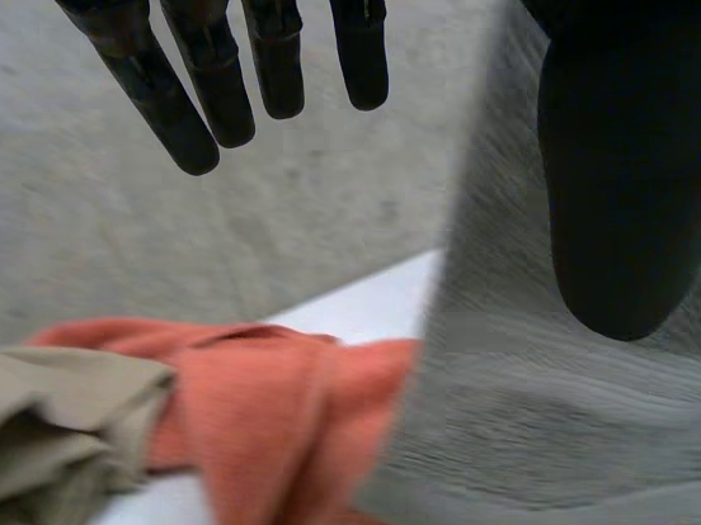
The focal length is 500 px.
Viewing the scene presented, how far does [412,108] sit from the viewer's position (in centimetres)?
65.4

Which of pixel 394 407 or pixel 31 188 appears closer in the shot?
pixel 394 407

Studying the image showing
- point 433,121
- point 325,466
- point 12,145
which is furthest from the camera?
point 433,121

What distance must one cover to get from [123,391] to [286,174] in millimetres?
343

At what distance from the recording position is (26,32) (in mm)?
468

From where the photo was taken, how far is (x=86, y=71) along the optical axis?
1.614 ft

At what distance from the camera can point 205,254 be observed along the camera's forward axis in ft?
1.82

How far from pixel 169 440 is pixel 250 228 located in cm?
31.7

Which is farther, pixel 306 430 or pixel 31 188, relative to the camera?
pixel 31 188

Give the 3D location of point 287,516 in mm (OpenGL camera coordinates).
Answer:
(-29, -117, -230)

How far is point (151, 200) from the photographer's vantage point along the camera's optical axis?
52.7 cm

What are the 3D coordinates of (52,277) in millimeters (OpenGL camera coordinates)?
(-291, -14, -494)

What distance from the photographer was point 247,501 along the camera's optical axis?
230 millimetres

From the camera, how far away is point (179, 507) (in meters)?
0.27

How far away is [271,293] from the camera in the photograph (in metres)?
0.59

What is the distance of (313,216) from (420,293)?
169 millimetres

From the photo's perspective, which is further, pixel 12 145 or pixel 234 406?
pixel 12 145

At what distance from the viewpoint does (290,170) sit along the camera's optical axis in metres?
0.59

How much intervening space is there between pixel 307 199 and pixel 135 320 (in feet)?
0.81

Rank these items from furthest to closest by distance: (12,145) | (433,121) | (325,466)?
(433,121) > (12,145) > (325,466)

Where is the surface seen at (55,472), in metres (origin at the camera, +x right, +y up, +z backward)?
(-0.146, -0.104, -0.250)

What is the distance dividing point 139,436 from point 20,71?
0.38 metres

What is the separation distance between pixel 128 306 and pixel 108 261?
0.05 m
